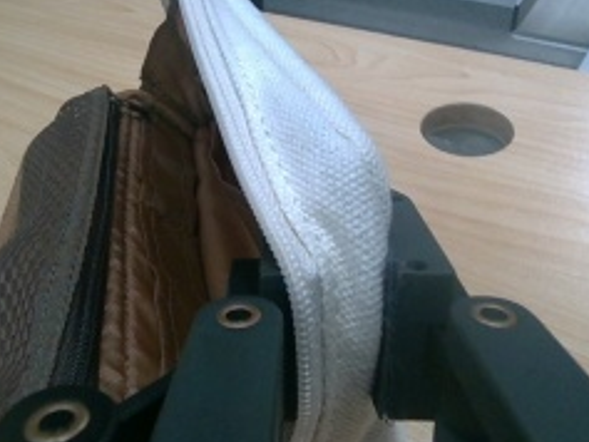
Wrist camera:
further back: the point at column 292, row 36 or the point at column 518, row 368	The point at column 292, row 36
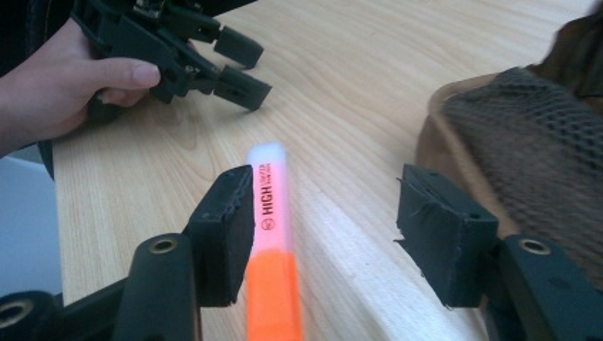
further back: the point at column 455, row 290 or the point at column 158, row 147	The point at column 158, row 147
